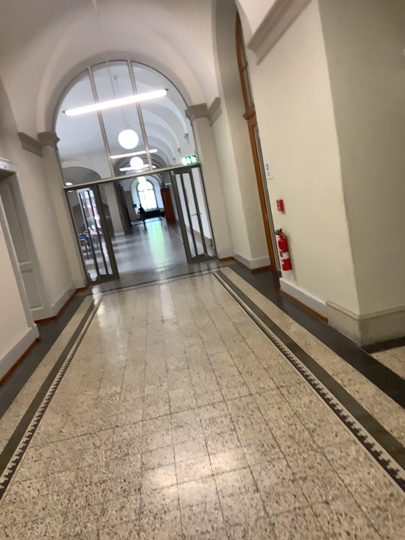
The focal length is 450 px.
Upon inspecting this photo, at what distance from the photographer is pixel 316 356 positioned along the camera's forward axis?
3.71m

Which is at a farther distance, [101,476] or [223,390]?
[223,390]

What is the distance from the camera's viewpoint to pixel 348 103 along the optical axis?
3514mm

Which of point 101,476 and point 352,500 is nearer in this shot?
point 352,500

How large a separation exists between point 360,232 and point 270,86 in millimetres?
2169

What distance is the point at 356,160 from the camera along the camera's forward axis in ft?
11.8

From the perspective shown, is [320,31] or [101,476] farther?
[320,31]

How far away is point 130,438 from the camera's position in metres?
2.97

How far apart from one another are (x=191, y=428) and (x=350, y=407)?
1.02m

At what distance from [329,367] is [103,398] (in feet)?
6.02

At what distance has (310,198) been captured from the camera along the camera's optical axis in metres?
4.33

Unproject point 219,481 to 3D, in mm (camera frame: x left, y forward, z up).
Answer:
(-85, 2371, -1122)

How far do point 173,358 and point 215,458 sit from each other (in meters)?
1.77

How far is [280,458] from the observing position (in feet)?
8.10

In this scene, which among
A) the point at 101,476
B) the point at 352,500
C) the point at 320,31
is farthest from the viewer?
the point at 320,31

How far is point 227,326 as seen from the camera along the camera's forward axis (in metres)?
4.97

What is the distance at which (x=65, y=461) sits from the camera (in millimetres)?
2846

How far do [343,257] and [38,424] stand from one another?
2801 millimetres

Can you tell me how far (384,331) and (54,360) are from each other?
3340mm

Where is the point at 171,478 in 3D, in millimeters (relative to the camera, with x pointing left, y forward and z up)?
(178, 2471, -1158)

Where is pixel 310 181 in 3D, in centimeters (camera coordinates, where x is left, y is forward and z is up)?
(-101, 424, 82)

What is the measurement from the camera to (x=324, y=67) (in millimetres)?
3445

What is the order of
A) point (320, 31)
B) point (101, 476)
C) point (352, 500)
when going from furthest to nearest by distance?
point (320, 31)
point (101, 476)
point (352, 500)
